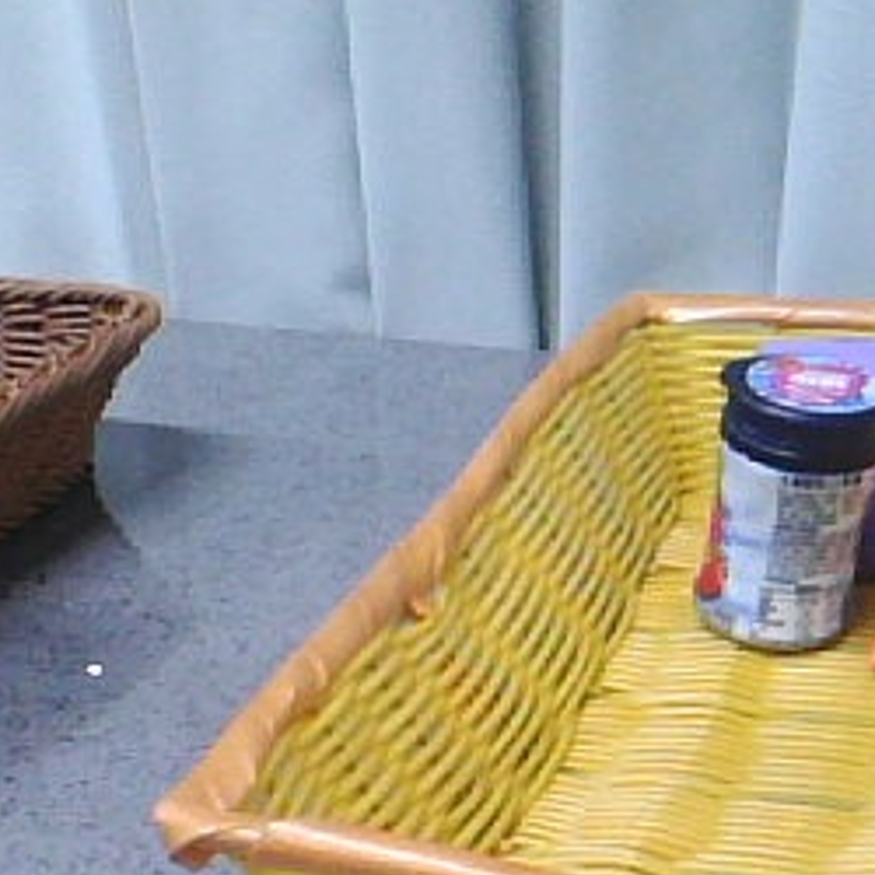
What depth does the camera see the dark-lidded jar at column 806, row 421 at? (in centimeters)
48.1 cm from the camera.

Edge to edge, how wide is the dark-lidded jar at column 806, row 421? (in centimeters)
Maybe 4.1 cm.

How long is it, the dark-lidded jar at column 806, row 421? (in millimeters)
Estimated 86 mm.

